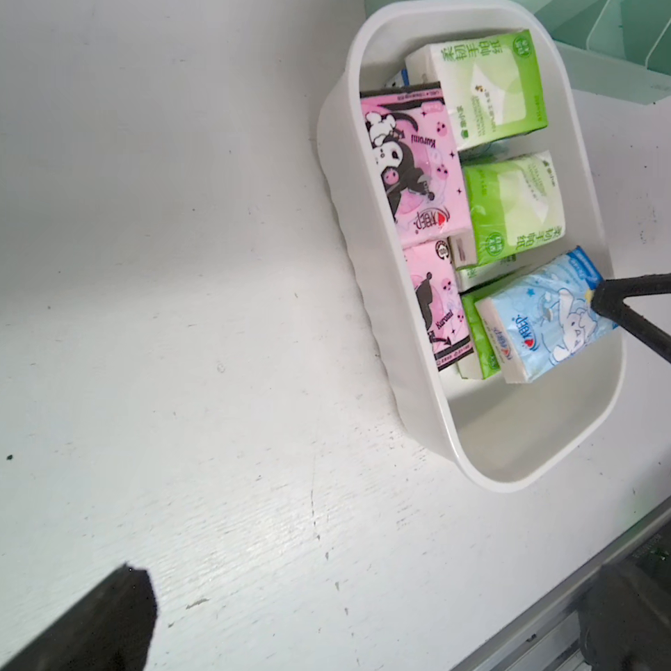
**Question:** How far left or right of the fingertips is the light green pack near (x=489, y=76)?
[1] 6.3 centimetres to the right
[2] 6.3 centimetres to the left
**Answer:** 1

**Question:** From this vantage point, how far off is the light green pack near (x=489, y=76)?
[1] 16.1 centimetres
[2] 9.9 centimetres
[3] 26.0 centimetres
**Answer:** 3

